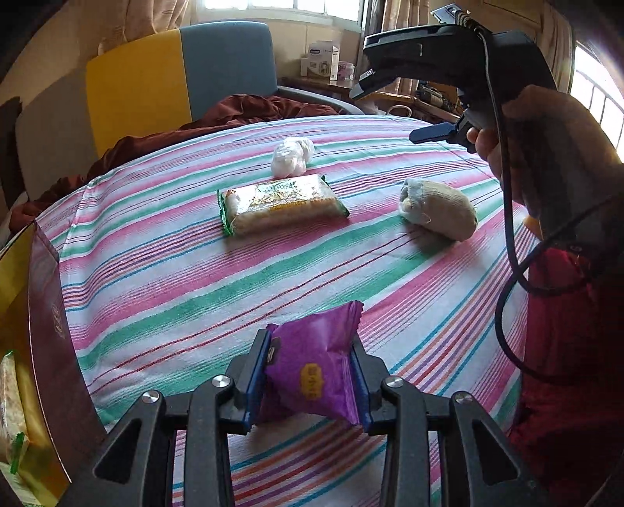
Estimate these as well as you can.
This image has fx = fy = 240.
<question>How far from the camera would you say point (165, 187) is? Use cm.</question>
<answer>23.0</answer>
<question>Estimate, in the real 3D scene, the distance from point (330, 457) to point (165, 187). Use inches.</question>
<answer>11.5</answer>
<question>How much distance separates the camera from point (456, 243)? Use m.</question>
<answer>0.200</answer>
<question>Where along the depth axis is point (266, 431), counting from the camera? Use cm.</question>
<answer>9.6</answer>
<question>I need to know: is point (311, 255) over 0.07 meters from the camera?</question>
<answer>Yep</answer>
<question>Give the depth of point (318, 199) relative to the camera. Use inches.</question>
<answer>7.7</answer>
